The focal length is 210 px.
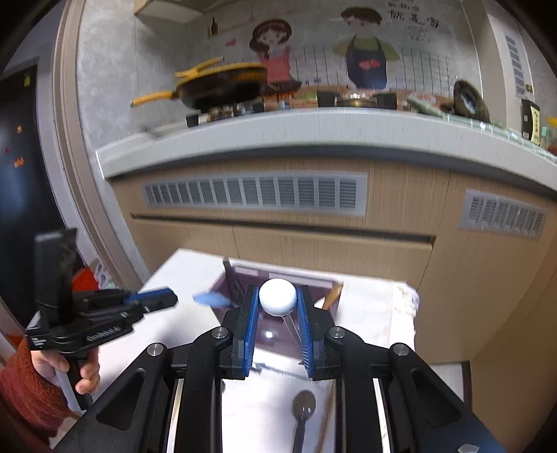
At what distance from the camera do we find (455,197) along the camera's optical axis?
0.905ft

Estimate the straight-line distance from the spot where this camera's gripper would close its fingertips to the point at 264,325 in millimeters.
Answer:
161

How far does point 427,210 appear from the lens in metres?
0.313

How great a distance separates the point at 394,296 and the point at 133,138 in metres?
0.967

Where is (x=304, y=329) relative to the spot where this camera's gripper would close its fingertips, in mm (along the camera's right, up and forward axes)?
(11, -5, -41)

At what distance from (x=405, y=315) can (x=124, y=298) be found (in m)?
0.435

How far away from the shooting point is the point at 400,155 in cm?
28.6

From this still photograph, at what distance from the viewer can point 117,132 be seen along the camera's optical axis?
1.839 ft

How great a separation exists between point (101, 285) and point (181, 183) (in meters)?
1.366

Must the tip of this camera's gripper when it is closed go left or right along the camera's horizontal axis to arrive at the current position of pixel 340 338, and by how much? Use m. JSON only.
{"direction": "right", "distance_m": 0.024}

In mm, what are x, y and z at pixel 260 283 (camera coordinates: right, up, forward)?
(-27, -76, 337)

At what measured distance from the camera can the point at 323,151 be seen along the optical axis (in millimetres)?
330

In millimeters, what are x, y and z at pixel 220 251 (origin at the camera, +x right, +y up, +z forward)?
(-148, -41, 552)

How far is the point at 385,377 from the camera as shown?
0.061 m

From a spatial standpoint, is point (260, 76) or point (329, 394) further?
point (260, 76)

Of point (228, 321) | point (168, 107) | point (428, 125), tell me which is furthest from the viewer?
point (168, 107)

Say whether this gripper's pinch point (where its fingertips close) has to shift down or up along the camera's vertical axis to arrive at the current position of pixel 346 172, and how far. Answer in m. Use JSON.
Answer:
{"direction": "up", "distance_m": 0.143}

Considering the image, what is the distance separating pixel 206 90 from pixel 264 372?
2.243 feet

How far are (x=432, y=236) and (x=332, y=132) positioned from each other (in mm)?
271

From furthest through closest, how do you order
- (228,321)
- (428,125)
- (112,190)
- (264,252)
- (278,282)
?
1. (112,190)
2. (264,252)
3. (428,125)
4. (278,282)
5. (228,321)

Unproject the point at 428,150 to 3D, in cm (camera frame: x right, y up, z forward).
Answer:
(22.7, 12.8, 24.4)

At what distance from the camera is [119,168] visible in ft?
1.616

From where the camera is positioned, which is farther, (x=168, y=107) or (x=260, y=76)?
(x=168, y=107)

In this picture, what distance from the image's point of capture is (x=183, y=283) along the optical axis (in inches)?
18.96

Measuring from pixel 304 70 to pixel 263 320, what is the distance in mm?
901

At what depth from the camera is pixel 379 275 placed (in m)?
0.419

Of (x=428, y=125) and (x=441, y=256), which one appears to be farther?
(x=441, y=256)
